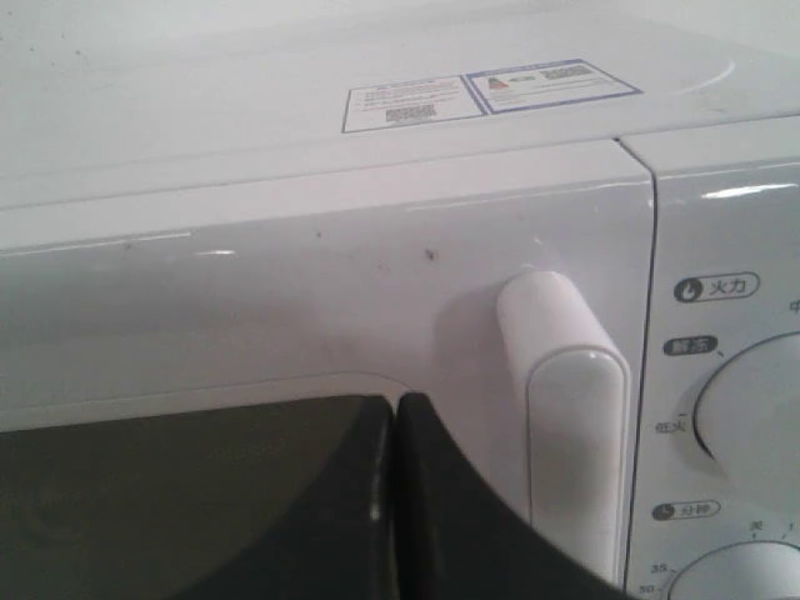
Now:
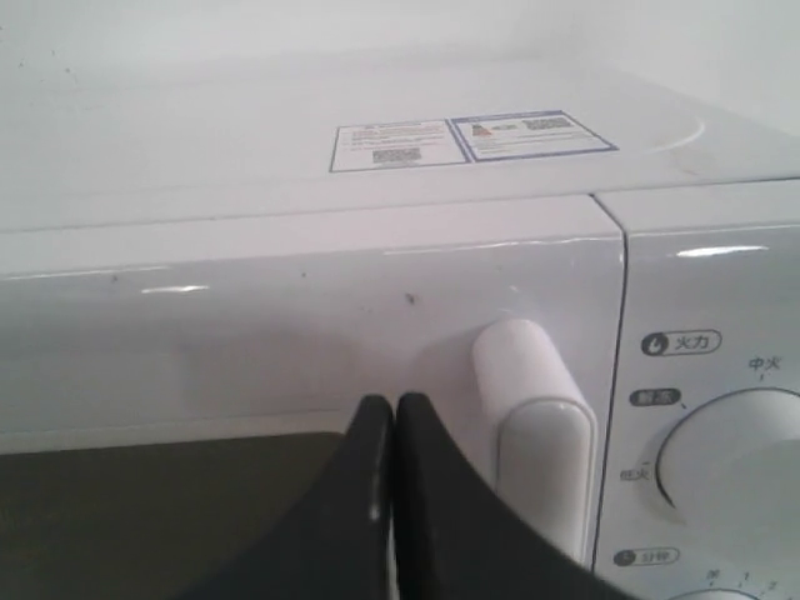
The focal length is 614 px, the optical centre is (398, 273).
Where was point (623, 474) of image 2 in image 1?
[658, 426]
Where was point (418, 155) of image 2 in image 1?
[432, 111]
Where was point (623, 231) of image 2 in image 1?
[651, 174]
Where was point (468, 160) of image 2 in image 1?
[484, 113]
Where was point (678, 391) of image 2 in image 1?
[714, 339]
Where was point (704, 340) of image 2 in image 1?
[741, 284]
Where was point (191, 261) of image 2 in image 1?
[204, 227]
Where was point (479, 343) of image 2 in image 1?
[503, 297]
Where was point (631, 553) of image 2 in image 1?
[670, 506]
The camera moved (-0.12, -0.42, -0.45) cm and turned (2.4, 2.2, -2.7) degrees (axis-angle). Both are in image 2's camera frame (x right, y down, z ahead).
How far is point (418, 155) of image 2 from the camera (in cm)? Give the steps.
Same point in image 1: (432, 111)
Lens distortion: small
Without the rotation = (432, 111) rotated by (-2.4, -2.2, 2.7) degrees = (415, 140)
Shift in y = 140 - 155 = -15 px
Pixels from centre = 140 - 273 = -133 px
Depth = (focal length · move down - pixels from centre · move ahead) / shift = (614 · (-0.42) - (-133) · (-0.45)) / (-15) = (-257.88 - 59.85) / (-15) = -317.73 / (-15) = 21.2 cm
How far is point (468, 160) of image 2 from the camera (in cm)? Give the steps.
Same point in image 1: (484, 113)
Lens distortion: small
Without the rotation = (484, 113) rotated by (-2.4, -2.2, 2.7) degrees = (466, 144)
Shift in y = 144 - 160 = -16 px
Pixels from centre = 144 - 273 = -129 px
Depth = (focal length · move down - pixels from centre · move ahead) / shift = (614 · (-0.42) - (-129) · (-0.45)) / (-16) = (-257.88 - 58.05) / (-16) = -315.93 / (-16) = 19.7 cm
